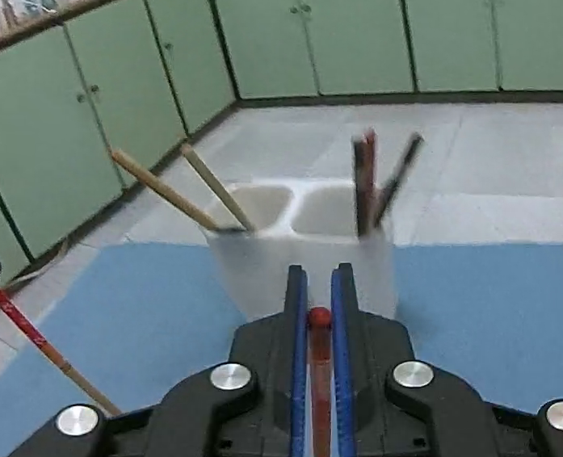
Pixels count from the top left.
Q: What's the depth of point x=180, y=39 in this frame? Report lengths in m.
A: around 2.09 metres
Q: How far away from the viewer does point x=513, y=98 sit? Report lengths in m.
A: around 1.85 metres
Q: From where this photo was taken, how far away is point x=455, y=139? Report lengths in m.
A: around 1.72 metres
